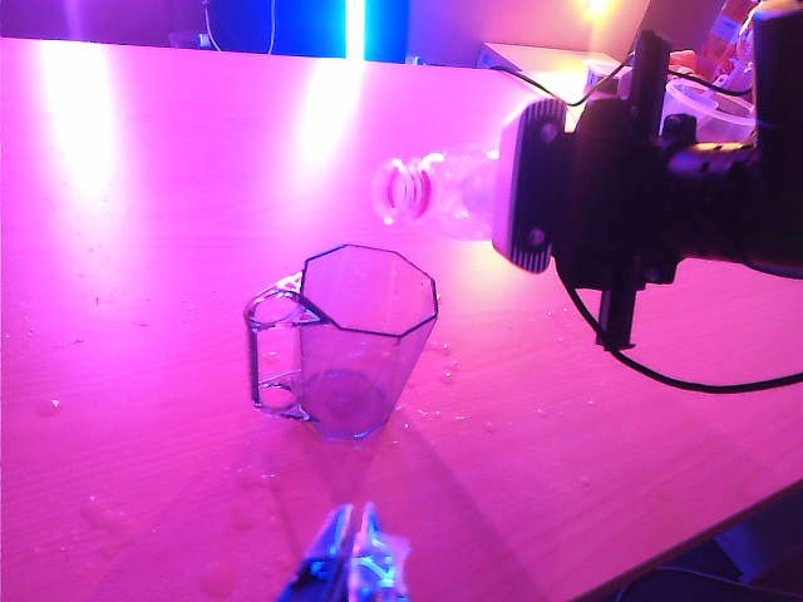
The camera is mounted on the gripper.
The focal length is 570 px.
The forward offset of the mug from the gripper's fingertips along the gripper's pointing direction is 0.22 m.
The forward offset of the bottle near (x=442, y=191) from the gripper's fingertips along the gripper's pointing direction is 0.24 m.
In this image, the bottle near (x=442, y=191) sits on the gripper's right.
